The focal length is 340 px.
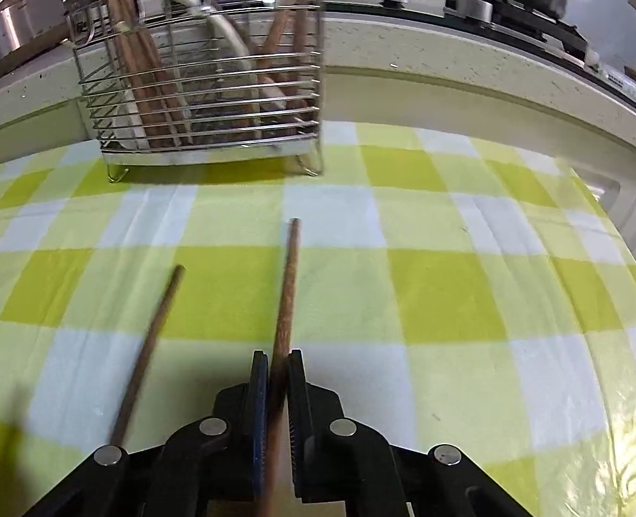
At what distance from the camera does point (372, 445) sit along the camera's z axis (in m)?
0.069

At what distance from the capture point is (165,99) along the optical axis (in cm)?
18.0

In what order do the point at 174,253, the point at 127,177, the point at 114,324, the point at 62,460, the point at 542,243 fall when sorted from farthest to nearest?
the point at 127,177
the point at 542,243
the point at 174,253
the point at 114,324
the point at 62,460

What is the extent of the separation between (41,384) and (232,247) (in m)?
0.124

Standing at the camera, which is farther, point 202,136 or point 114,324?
point 202,136

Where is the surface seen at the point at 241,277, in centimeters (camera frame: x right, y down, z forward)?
(-3.7, 0.9, 16.1)

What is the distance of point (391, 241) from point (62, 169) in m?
0.293

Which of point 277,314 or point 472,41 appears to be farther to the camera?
point 472,41

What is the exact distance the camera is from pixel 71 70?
197mm

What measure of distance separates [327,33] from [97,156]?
22.5 cm

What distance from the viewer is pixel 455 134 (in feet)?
0.946

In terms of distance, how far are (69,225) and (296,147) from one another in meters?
0.165

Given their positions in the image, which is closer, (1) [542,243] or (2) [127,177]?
(1) [542,243]

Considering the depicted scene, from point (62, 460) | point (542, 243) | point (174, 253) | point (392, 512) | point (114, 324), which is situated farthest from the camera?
point (542, 243)

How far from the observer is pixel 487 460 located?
0.105 metres

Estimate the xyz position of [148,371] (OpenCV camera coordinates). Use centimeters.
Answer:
(-7.1, 4.7, 12.3)

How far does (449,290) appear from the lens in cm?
16.2

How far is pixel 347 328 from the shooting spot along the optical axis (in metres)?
0.145

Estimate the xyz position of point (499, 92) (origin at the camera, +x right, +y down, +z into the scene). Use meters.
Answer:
(0.166, -0.148, 0.241)

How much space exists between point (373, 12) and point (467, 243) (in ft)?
0.765

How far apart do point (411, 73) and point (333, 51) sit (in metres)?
0.064

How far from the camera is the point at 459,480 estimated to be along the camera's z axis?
5.7cm

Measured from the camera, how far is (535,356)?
0.137 m
